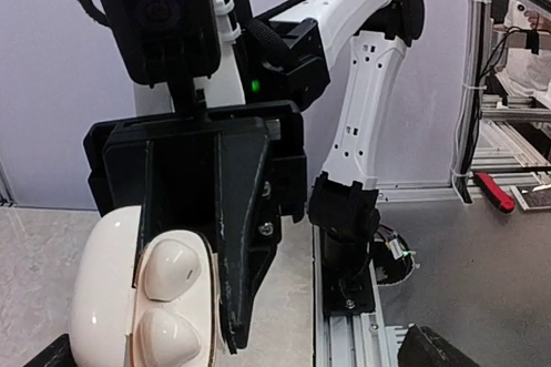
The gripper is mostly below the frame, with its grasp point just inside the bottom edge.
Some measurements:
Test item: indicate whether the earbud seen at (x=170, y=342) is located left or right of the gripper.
left
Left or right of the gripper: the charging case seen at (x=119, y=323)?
left
